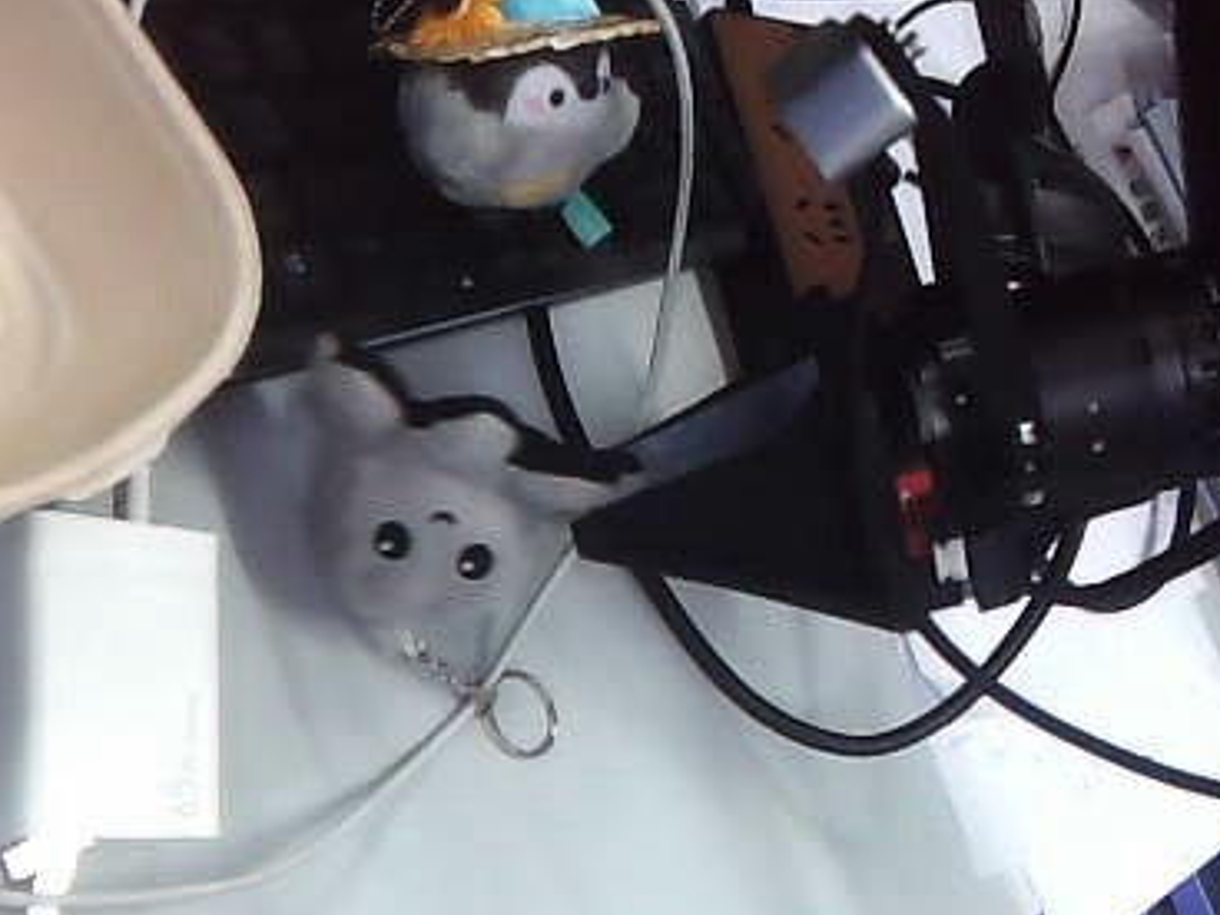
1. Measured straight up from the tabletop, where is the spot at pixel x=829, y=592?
Its height is 0.105 metres.
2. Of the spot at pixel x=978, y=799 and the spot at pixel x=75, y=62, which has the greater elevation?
The spot at pixel x=75, y=62 is higher.
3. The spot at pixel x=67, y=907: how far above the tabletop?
It's 0.000 metres up.
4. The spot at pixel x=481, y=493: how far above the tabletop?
It's 0.036 metres up.
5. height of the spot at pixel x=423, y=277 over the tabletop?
Its height is 0.031 metres.
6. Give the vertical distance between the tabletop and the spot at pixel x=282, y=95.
It's 0.035 metres up.
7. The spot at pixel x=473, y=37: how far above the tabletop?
It's 0.078 metres up.
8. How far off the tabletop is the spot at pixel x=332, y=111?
It's 0.035 metres up.
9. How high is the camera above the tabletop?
It's 0.318 metres up.
